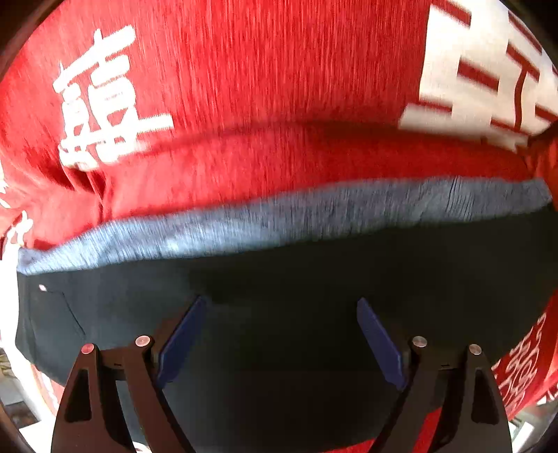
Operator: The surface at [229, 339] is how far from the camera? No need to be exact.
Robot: around 5 inches
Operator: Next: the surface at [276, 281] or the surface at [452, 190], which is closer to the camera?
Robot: the surface at [276, 281]
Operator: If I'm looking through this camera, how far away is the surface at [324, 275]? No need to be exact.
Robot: around 5 inches
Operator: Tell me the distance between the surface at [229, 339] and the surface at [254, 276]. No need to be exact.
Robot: around 2 inches
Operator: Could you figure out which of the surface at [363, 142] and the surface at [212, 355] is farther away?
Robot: the surface at [363, 142]
